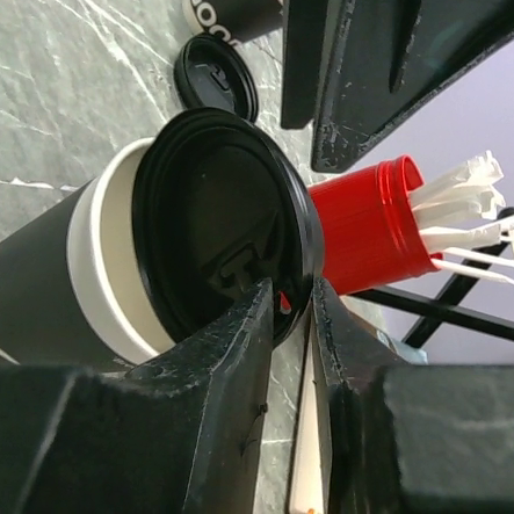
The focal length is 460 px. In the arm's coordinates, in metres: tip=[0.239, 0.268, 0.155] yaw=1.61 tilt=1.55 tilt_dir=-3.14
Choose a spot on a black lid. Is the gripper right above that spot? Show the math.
Black lid: pixel (212, 78)
Spot straight below the gripper: (291, 289)
Offset right in the image ≈ 0.055 m (measured parallel to the ground, though from here the point appears left of the landing spot)
Offset up in the image ≈ 0.289 m
Image right, in the arm's axes = (cos(yaw), sin(yaw)) = (cos(1.61), sin(1.61)) = (-0.039, 0.999)
Image up, in the arm's axes = (-sin(yaw), cos(yaw)) = (-0.999, -0.039)
Move = offset right · image right + offset up · image up = 0.055 · (-0.039, 0.999) + 0.289 · (-0.999, -0.039) = (-0.291, 0.044) m
Target = tip + move = (0.239, 0.268) + (-0.291, 0.044) = (-0.052, 0.312) m
Distance to move = √((-0.291)² + 0.044²) = 0.294 m
Lined up (within 0.02 m)? 0.294 ≥ 0.02, so no
